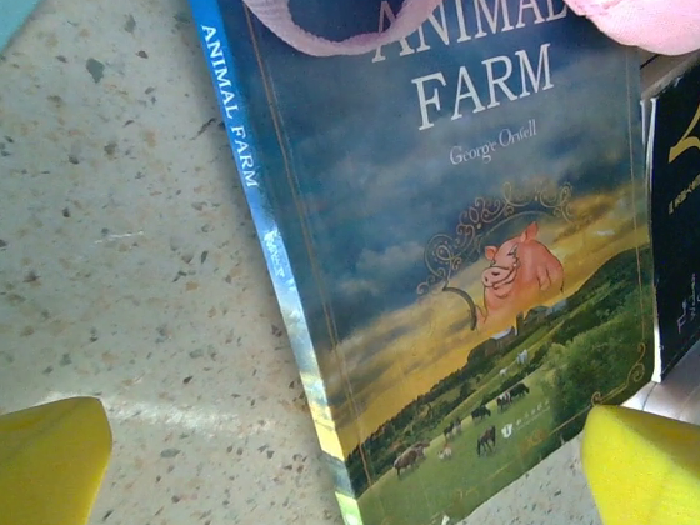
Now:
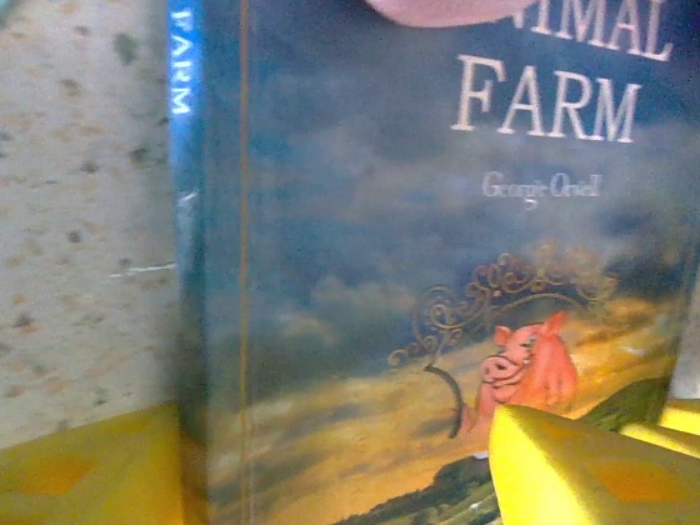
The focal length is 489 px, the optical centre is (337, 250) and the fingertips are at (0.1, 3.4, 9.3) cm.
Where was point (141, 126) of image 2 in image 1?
[111, 127]
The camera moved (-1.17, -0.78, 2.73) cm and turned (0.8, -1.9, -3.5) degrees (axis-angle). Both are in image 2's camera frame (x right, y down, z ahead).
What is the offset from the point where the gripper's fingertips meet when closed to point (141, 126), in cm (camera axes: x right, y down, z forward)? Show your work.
In image 1: (111, 127)
Lens distortion: small
Corrected for the turn = (111, 127) rotated by (-0.8, 1.9, 3.5) degrees = (139, 123)
Parallax in y = 123 - 126 = -3 px, too small to triangulate
Estimated depth: about 7.6 cm
Right of the camera = (x - centre x) * depth / focal length = (141 - 337) * 7.6 / 489 = -3.0 cm
Down from the camera = (y - centre y) * depth / focal length = (126 - 250) * 7.6 / 489 = -1.9 cm
From the fingertips = (right, down, depth) - fingertips = (-3.0, -1.9, 7.6) - (0.1, 3.4, 9.3) = (-3.1, -5.3, -1.7) cm
Would closing now pinch that exact spot? no
